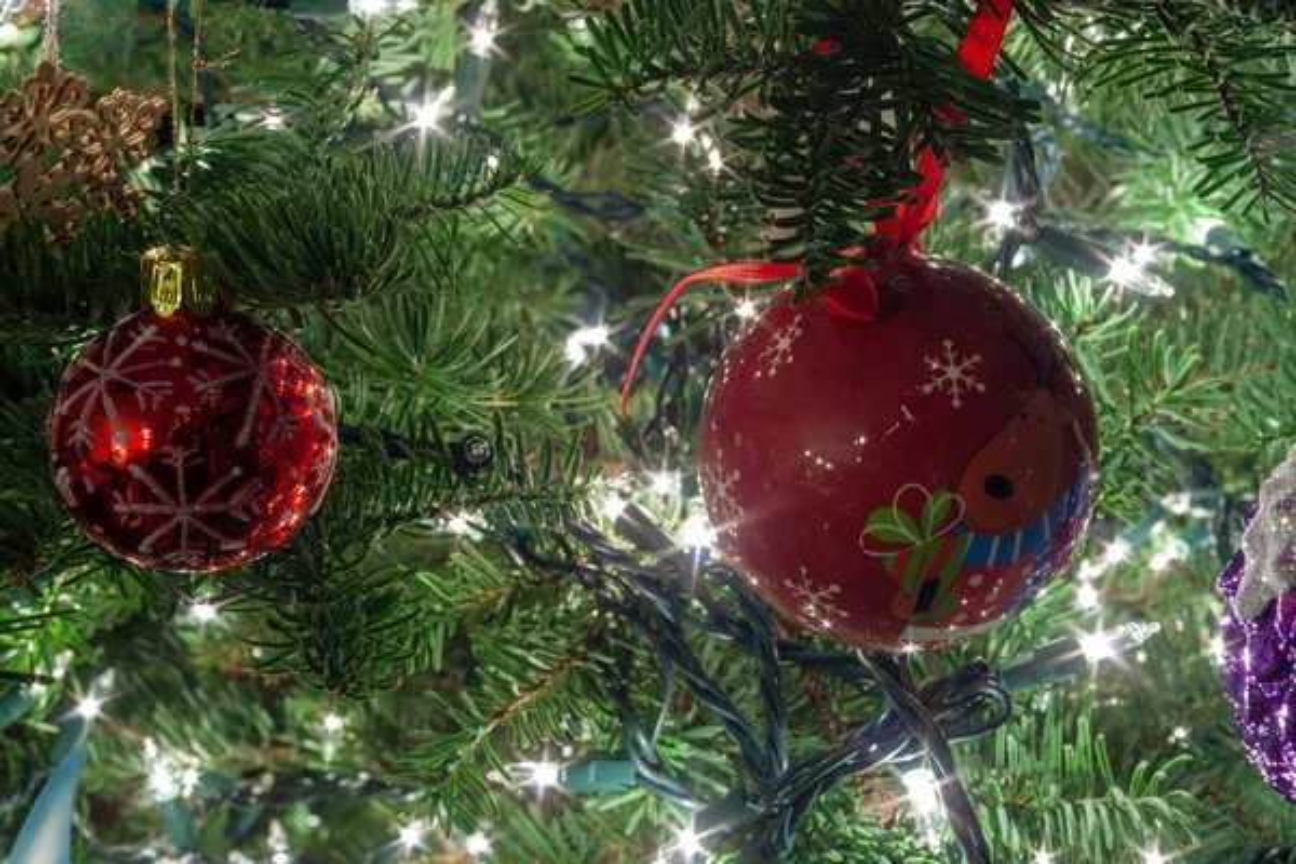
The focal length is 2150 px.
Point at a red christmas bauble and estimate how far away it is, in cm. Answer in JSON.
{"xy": [899, 456], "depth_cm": 42.8}
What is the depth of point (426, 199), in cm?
48.3
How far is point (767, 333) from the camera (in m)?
0.45
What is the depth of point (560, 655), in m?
0.56
